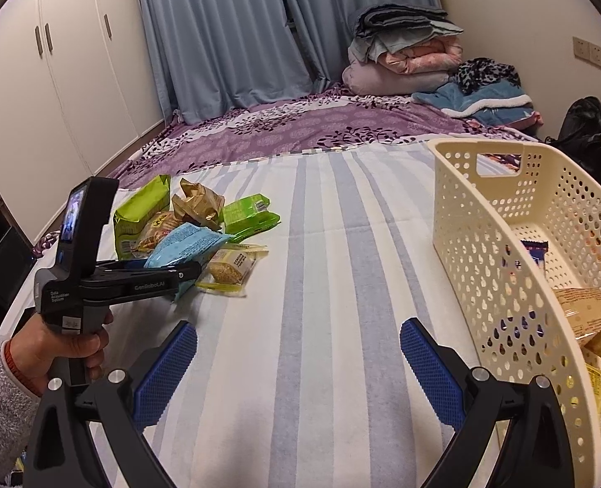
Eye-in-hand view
From where the picture was taken, the spot at (206,441) is about 13 cm away.
From the viewpoint of this photo, the blue-striped sheet @ (320,266) is 25 cm away.
The cream perforated basket @ (486,274) is at a depth of 13 cm.
